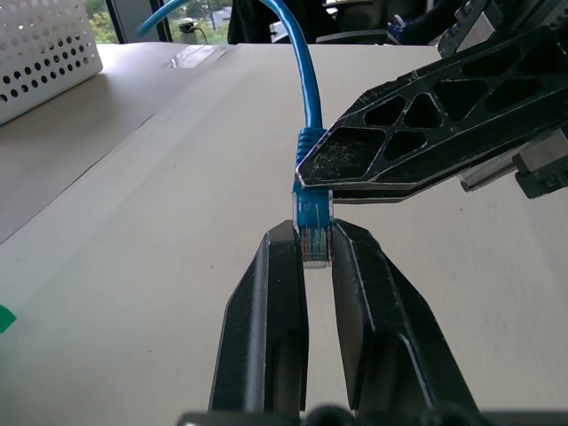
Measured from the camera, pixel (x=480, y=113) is 8.3 centimetres away.
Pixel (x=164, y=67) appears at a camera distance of 48.8 centimetres.
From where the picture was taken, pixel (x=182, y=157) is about 30.0 centimetres away.
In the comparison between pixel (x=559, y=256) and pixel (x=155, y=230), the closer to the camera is pixel (x=559, y=256).
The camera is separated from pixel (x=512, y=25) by 10.7 centimetres.
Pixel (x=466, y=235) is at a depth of 20.5 centimetres.
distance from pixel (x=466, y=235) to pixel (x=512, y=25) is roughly 12.7 centimetres
